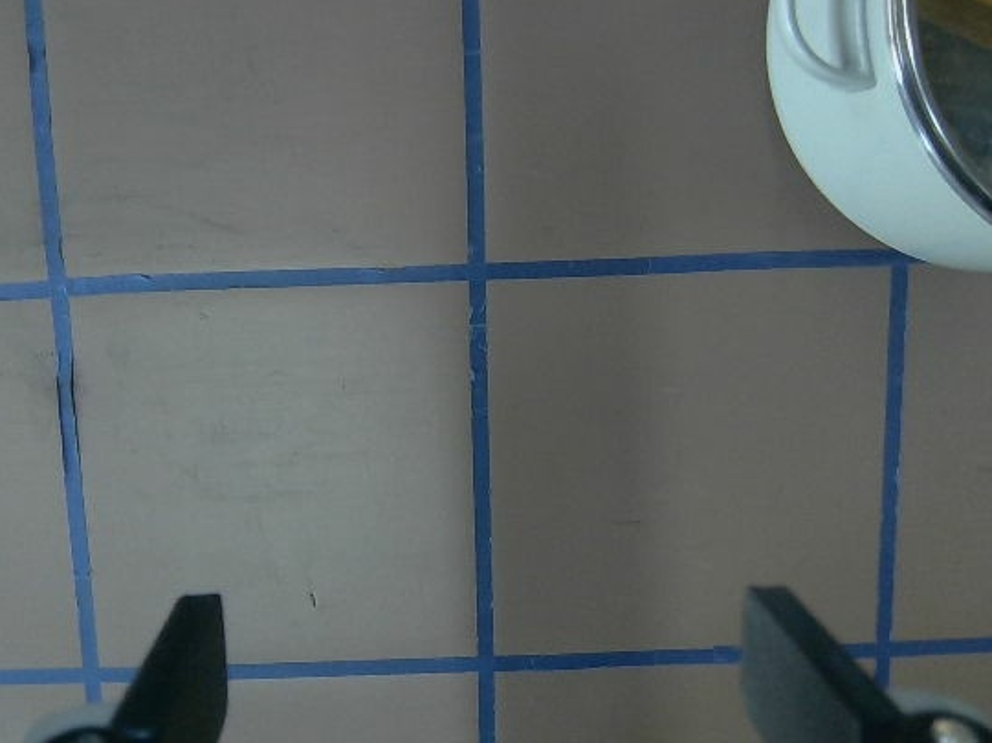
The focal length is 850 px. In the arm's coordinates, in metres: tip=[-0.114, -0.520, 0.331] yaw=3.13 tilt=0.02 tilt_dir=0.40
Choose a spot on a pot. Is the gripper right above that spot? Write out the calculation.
Pot: pixel (879, 10)
Spot straight below the gripper: (441, 340)
Error right in the picture ≈ 0.176 m
Error up in the picture ≈ 0.153 m
Picture right, in the arm's axes = (cos(yaw), sin(yaw)) = (cos(3.13), sin(3.13)) = (-1.000, 0.012)
Picture up, in the arm's axes = (-sin(yaw), cos(yaw)) = (-0.012, -1.000)
Move = error right × picture right + error up × picture up = 0.176 × (-1.000, 0.012) + 0.153 × (-0.012, -1.000) = (-0.178, -0.151) m
New position = tip + move = (-0.114, -0.520) + (-0.178, -0.151) = (-0.292, -0.671) m
Length of the move = √((-0.178)² + (-0.151)²) = 0.233 m
Lined up (within 0.02 m)? 0.233 ≥ 0.02, so no
